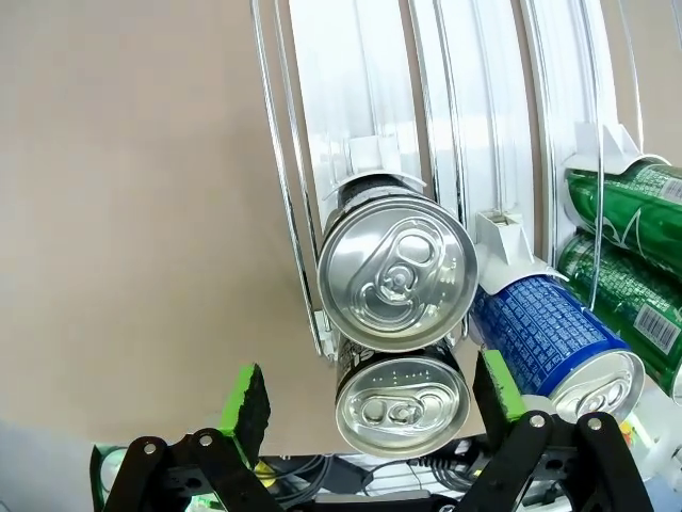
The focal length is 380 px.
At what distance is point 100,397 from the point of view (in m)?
0.300

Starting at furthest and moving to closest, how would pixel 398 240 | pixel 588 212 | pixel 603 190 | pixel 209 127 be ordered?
1. pixel 209 127
2. pixel 588 212
3. pixel 603 190
4. pixel 398 240

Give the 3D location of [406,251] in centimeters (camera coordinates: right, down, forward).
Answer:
(1.8, -0.7, 11.8)

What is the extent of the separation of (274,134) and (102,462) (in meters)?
0.633

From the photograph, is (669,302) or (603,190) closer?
(669,302)

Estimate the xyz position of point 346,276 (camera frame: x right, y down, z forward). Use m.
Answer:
(0.000, 0.001, 0.121)

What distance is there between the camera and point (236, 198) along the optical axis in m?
0.238

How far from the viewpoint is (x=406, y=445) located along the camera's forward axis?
0.145 meters

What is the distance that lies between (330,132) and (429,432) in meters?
0.169

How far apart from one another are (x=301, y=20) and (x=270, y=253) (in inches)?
5.89

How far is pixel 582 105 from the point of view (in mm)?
207

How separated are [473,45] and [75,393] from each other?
1.449 feet

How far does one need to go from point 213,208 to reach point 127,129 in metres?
0.085

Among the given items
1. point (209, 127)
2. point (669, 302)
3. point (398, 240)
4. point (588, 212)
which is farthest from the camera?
point (209, 127)

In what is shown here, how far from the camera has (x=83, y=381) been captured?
0.294 metres

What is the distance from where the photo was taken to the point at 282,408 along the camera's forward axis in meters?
0.297

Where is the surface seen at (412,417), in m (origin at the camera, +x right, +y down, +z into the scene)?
(0.025, 0.055, 0.139)

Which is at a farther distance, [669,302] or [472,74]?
[472,74]

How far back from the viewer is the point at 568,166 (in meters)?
0.214

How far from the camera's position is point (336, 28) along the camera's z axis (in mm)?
194

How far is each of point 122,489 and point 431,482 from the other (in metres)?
0.542

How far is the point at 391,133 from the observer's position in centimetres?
21.7

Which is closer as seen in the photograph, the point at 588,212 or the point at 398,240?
the point at 398,240
